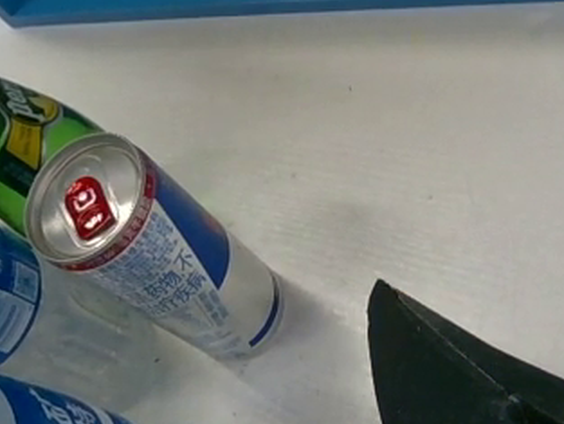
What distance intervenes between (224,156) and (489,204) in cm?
14.6

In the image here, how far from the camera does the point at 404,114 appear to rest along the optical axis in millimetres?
368

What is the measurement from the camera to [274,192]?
0.38 metres

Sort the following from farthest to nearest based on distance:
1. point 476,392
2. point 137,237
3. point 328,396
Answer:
point 328,396 → point 137,237 → point 476,392

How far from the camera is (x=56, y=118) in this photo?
0.32 m

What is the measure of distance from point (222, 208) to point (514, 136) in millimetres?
150

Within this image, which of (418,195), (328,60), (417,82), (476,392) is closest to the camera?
(476,392)

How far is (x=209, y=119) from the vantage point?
417 mm

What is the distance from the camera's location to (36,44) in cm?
51.3

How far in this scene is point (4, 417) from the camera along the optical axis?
7.00 inches

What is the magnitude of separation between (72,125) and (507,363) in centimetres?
26.5

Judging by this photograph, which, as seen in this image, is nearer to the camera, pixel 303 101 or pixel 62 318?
pixel 62 318

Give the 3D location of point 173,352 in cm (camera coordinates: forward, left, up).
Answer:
(36.2, 5.6, -7.3)

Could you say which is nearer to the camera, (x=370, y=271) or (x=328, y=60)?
(x=370, y=271)

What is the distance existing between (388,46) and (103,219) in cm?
21.2

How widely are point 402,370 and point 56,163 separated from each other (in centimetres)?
17.5

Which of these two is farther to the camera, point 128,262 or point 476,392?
point 128,262

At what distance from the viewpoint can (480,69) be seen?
36.3 cm

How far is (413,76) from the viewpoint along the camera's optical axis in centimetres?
37.5

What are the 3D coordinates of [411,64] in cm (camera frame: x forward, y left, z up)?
(37.9, -6.6, 7.7)

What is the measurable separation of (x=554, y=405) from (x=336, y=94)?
314 millimetres

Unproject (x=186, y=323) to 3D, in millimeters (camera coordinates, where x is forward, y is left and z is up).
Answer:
(296, 41, -47)

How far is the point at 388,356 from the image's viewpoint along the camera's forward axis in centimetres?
13.4
